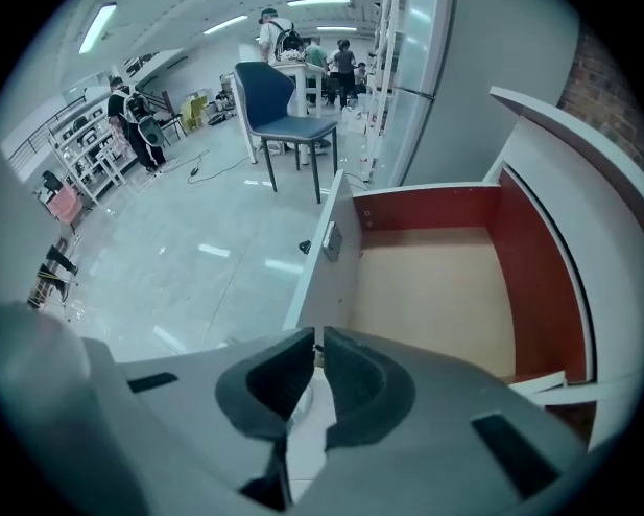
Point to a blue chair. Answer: (288, 119)
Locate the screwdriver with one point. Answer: Not in view
